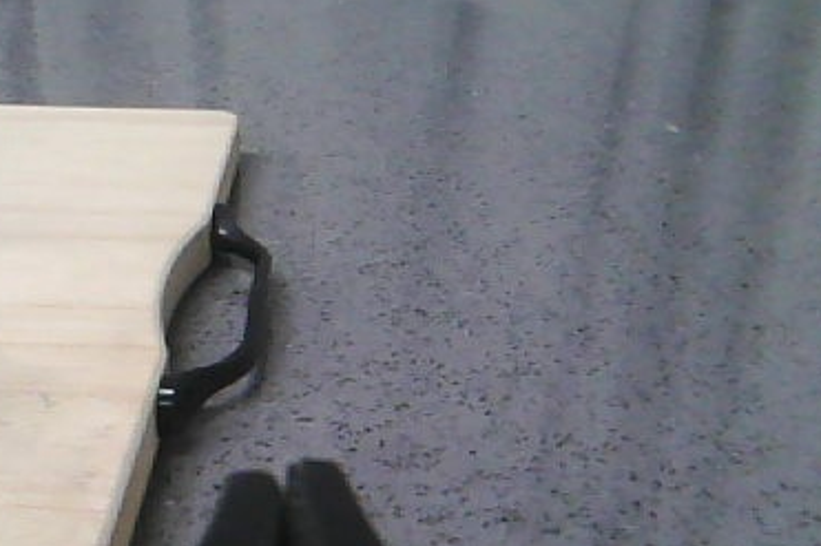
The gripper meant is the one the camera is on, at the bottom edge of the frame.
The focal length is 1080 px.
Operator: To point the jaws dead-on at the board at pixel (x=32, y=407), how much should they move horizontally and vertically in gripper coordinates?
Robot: 5.7 centimeters left; 4.7 centimeters down
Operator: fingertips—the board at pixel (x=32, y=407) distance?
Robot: 13.8 centimeters
